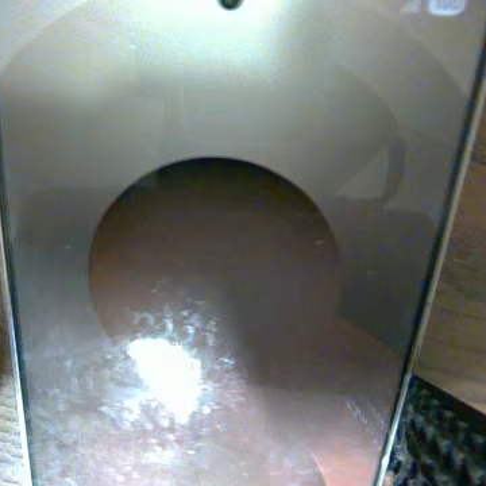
does the gripper's pointing line pass within 3.3 centimeters of the phone at (224, 203)
Reply YES or NO.
NO
